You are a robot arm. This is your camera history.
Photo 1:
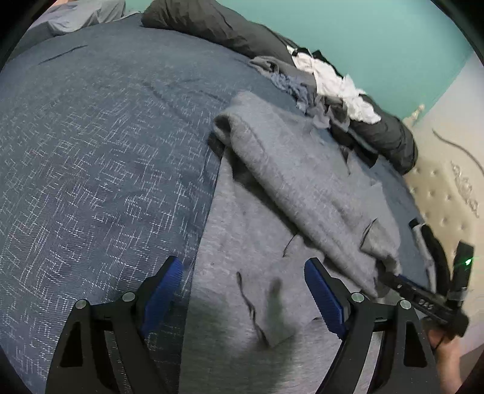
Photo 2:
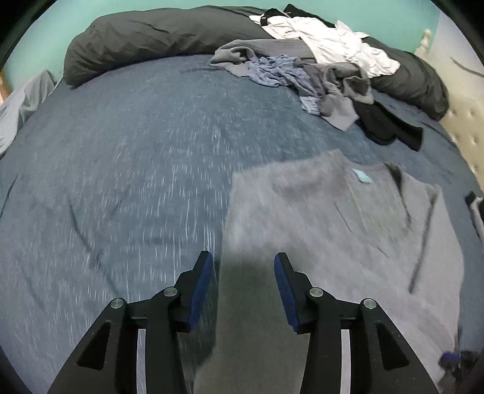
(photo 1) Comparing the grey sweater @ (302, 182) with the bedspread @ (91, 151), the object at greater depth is the grey sweater.
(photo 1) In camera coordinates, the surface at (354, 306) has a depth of 63 mm.
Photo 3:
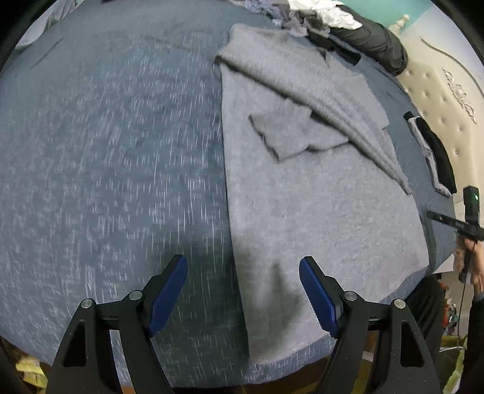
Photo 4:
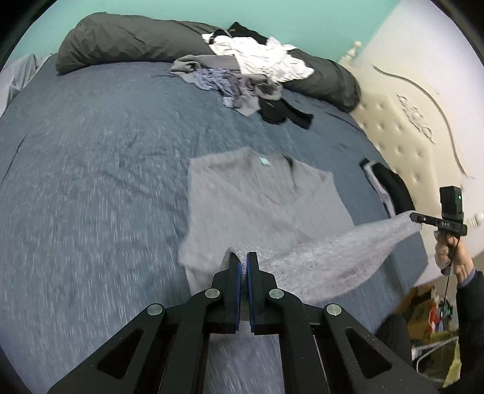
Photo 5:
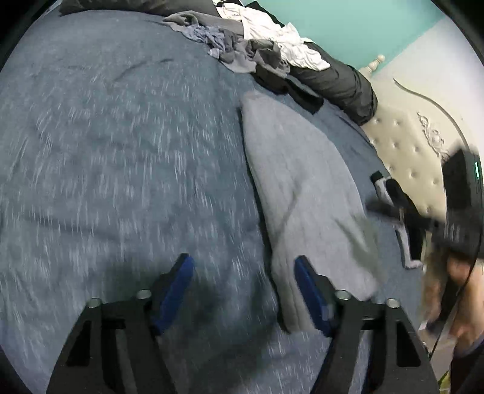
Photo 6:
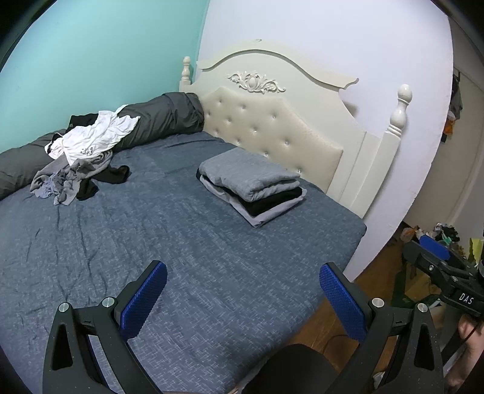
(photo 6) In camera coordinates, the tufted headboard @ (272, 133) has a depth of 848 mm.
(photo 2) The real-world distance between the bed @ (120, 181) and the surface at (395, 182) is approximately 406 mm.
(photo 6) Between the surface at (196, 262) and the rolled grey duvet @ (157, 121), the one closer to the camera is the surface at (196, 262).
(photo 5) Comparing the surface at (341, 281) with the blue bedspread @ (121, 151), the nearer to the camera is the blue bedspread @ (121, 151).
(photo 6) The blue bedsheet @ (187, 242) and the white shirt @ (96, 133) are 868 mm apart.
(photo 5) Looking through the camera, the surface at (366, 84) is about 747 mm away.
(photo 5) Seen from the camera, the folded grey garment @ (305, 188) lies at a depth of 198 mm.
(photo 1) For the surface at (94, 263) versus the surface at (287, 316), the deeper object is the surface at (287, 316).
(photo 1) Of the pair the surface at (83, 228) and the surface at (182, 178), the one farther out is the surface at (182, 178).
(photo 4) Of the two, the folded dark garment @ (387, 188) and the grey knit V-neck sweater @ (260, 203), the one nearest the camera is the grey knit V-neck sweater.
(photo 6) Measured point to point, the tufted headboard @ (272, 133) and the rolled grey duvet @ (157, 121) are 700 mm apart.
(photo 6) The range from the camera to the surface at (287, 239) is 541 mm.
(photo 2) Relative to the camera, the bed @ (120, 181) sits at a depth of 194 mm.
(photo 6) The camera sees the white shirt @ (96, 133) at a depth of 746 mm.
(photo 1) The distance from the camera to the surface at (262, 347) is 115 mm.
